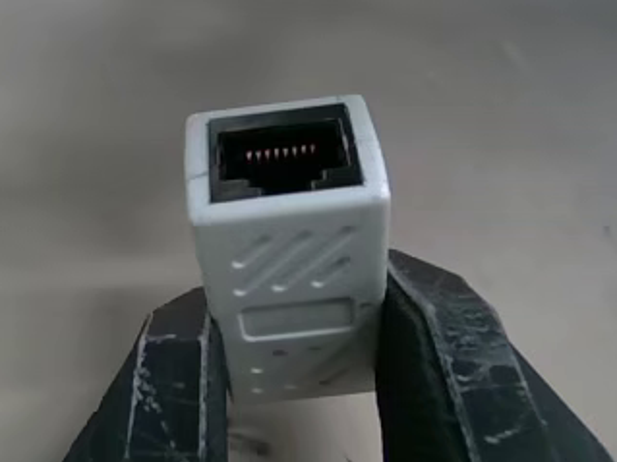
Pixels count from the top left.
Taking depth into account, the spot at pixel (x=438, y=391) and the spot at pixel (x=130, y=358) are 3.0 cm apart.
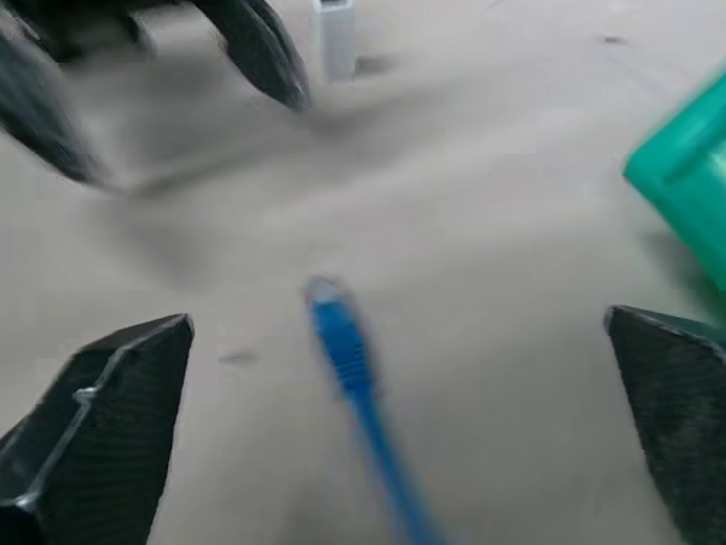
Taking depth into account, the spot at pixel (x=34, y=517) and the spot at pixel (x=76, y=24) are 17.9 cm apart.
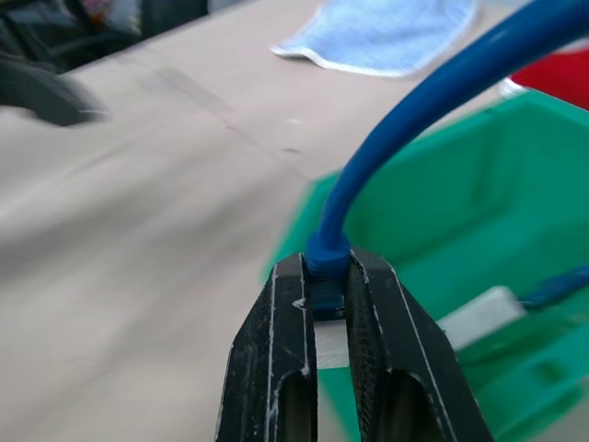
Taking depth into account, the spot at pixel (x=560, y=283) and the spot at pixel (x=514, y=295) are 2.1 cm apart.
